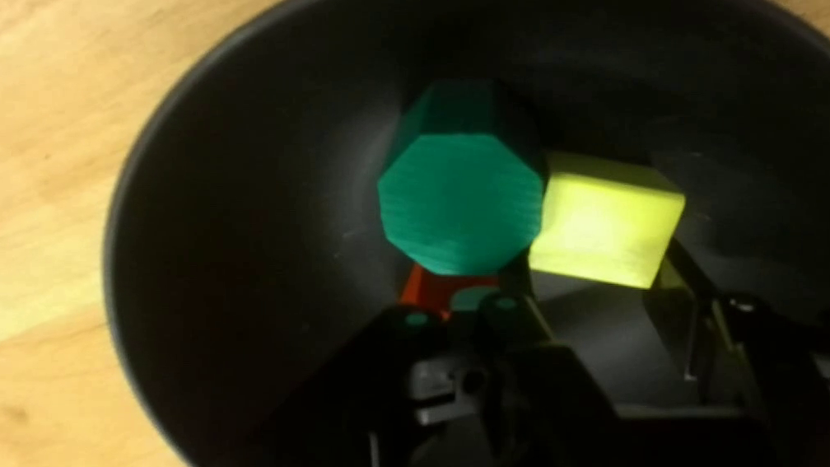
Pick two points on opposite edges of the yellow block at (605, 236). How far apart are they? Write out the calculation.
Real size ≈ 3.2 cm
Opposite edges: (597, 281), (620, 163)
Size in the image = √((620 − 597)² + (281 − 163)²) = 120 px
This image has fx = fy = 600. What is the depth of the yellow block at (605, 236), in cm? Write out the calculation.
Depth = focal length × real size / size in the image = 600 × 3.2 / 120 = 16.0 cm
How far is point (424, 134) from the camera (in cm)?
12.9
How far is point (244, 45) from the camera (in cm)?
11.2
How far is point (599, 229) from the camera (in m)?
0.15
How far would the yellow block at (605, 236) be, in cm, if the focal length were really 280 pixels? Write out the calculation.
Depth = focal length × real size / size in the image = 280 × 3.2 / 120 = 7.5 cm
